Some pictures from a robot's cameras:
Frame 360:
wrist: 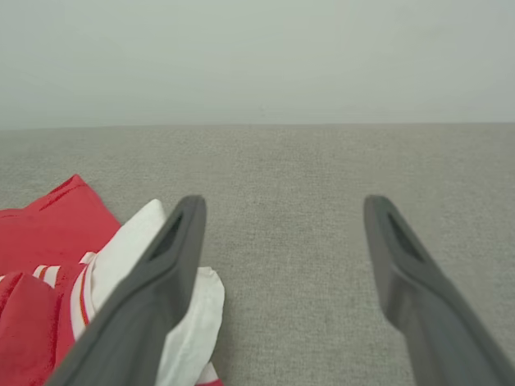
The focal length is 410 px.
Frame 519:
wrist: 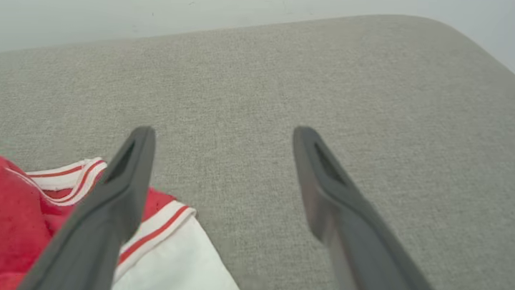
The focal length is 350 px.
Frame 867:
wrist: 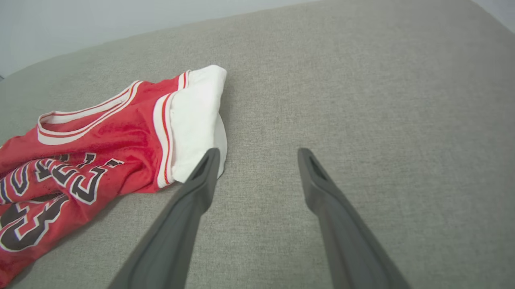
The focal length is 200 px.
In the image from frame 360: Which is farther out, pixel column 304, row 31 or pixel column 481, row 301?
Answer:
pixel column 304, row 31
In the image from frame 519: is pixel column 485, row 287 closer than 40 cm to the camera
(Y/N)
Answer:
Y
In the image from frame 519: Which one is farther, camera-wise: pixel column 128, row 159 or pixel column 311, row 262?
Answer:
pixel column 311, row 262
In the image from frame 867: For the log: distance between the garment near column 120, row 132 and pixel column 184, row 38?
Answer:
22.0 cm
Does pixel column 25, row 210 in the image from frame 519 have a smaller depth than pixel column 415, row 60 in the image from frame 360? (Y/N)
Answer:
Y
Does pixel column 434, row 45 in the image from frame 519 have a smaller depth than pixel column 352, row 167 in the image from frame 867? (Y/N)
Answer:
N
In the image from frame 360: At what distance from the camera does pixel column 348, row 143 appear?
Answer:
42.9 cm
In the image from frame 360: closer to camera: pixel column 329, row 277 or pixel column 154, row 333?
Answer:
pixel column 154, row 333
